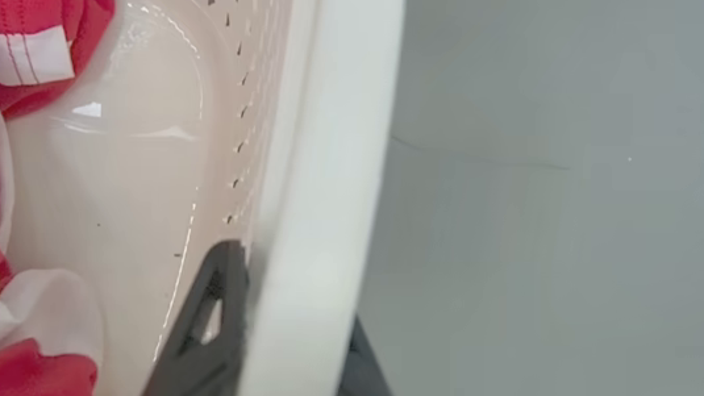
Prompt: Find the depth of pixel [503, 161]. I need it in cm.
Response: 23.3 centimeters.

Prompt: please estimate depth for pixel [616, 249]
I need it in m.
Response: That's 0.235 meters.

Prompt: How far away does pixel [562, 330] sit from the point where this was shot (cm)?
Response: Roughly 23.0 centimeters from the viewpoint.

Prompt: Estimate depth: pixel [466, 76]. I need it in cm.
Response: Looks like 23.3 centimeters.

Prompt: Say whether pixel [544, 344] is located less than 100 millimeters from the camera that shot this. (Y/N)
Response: N

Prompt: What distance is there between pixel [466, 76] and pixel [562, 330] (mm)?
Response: About 90 millimeters.

